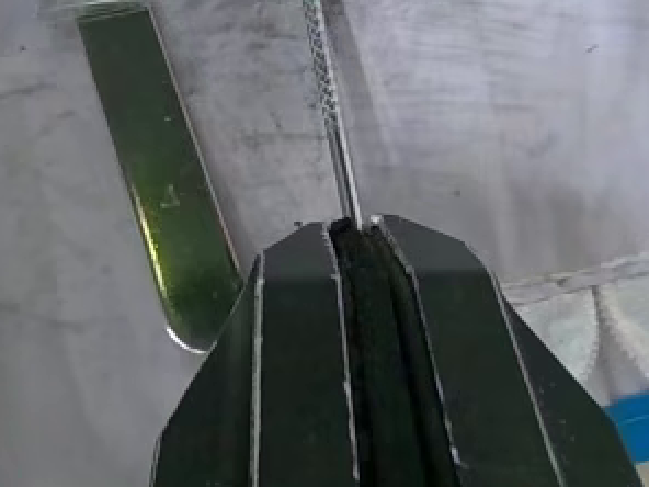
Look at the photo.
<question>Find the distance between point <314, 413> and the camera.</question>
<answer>roughly 6.4 cm</answer>
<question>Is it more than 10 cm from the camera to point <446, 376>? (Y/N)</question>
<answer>N</answer>
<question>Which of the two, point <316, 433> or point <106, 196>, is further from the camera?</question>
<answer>point <106, 196></answer>
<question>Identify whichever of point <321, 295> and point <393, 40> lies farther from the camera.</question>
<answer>point <393, 40></answer>
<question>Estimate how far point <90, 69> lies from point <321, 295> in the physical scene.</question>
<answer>roughly 4.6 cm</answer>
